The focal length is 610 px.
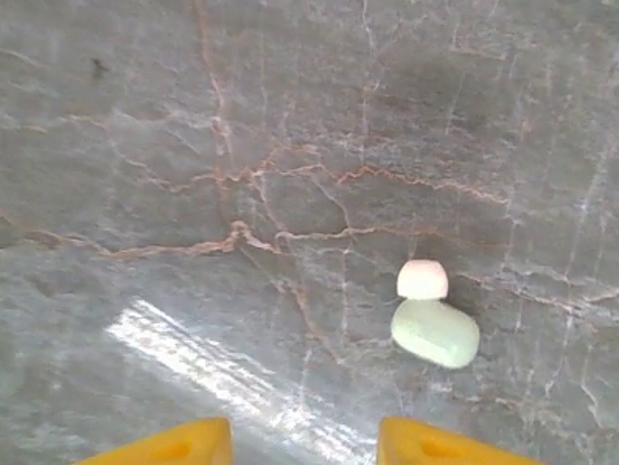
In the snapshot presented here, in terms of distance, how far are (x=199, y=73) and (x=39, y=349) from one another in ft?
0.312

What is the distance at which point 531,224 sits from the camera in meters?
0.149

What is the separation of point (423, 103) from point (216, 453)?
10.0 centimetres

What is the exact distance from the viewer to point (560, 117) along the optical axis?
14.3 centimetres

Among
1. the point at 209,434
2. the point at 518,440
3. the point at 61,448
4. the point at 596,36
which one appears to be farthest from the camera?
the point at 61,448

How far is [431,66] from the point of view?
0.146 metres

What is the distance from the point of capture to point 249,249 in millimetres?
163

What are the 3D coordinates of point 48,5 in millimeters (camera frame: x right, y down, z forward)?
(-70, -61, 161)

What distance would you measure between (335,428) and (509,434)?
0.046 meters

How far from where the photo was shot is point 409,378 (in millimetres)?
162

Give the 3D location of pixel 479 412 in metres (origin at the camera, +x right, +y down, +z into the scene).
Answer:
(0.045, 0.047, 0.160)

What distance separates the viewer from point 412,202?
153 mm

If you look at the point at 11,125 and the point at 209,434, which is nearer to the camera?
the point at 209,434

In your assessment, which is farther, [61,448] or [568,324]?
[61,448]

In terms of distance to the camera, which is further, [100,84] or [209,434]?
[100,84]

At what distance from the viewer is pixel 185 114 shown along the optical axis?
0.523 feet

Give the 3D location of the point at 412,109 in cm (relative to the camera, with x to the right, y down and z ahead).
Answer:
(2.5, -3.0, 14.9)

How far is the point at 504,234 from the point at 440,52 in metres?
0.047

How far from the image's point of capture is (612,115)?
14.1 cm

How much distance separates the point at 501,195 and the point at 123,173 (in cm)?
10.0

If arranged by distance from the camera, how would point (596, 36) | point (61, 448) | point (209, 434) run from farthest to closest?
point (61, 448) → point (596, 36) → point (209, 434)

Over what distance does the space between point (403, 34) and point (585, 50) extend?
0.042 meters

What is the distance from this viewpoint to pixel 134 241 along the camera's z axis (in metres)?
0.169
